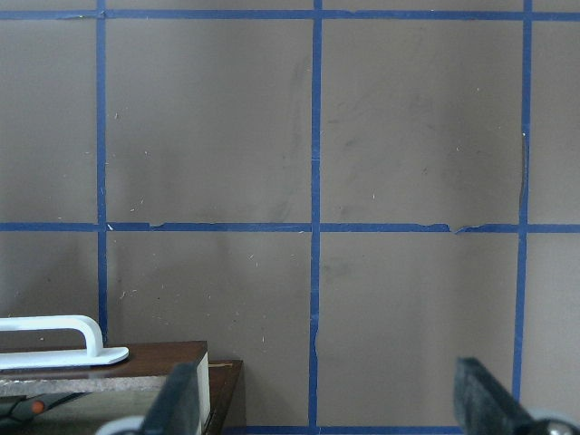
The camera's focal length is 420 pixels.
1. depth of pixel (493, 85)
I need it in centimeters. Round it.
Approximately 47cm.
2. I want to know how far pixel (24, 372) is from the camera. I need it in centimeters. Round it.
Approximately 35cm.
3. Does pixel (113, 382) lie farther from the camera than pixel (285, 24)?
Nope.
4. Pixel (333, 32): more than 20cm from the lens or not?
Yep.
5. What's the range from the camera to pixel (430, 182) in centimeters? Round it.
Approximately 48cm.
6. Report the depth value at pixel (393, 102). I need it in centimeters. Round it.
Approximately 47cm.
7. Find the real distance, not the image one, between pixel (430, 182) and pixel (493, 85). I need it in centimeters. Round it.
Approximately 13cm.
